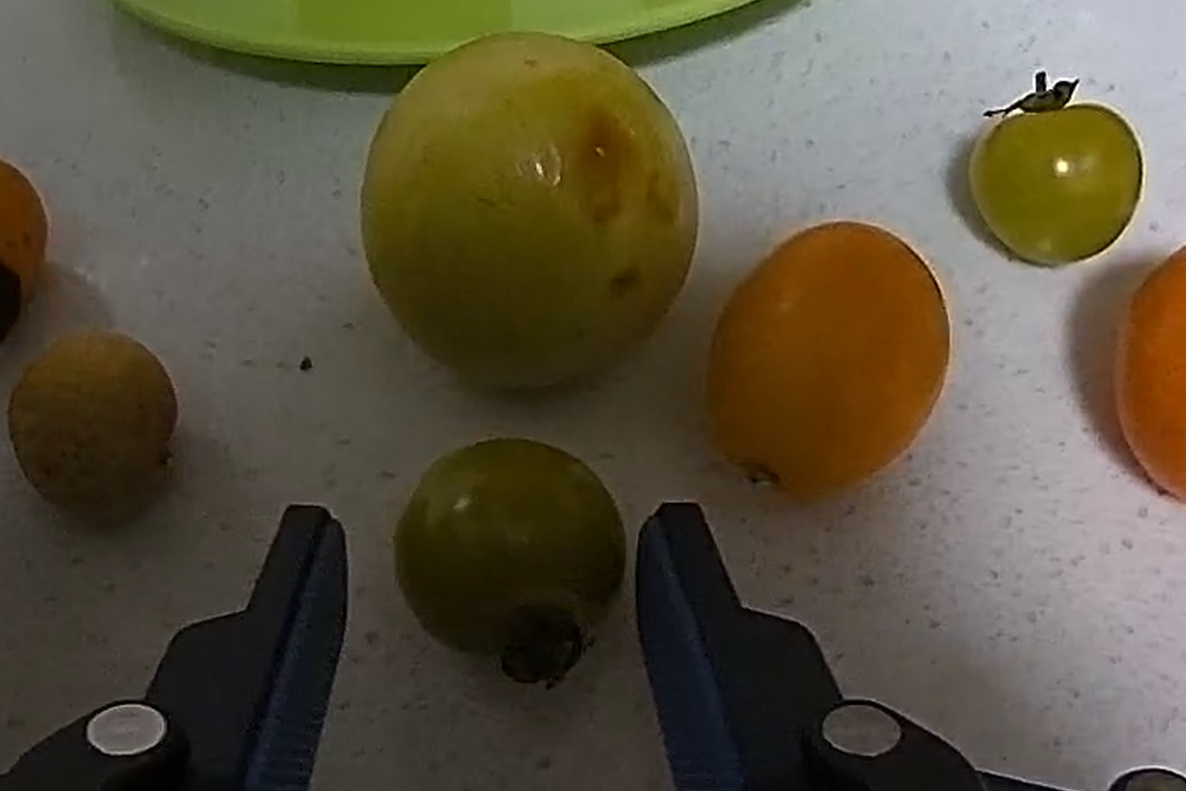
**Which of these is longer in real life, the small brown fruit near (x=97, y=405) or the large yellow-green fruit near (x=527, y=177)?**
The large yellow-green fruit

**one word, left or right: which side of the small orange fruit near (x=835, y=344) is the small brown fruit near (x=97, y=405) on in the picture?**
Left

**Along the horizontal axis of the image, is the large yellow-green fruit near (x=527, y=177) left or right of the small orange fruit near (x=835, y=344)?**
Left

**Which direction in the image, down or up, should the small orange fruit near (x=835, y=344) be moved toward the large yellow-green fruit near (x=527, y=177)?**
Up

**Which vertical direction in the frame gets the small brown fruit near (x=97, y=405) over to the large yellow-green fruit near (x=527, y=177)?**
Up

